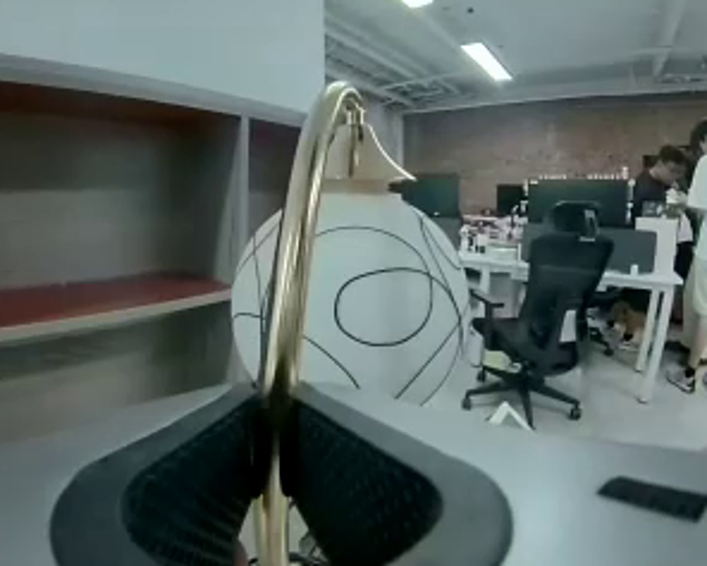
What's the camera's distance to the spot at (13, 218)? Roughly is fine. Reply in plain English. That's 26 cm.
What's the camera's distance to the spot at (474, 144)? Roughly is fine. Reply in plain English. That's 501 cm.
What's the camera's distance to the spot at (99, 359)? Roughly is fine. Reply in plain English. That's 38 cm.
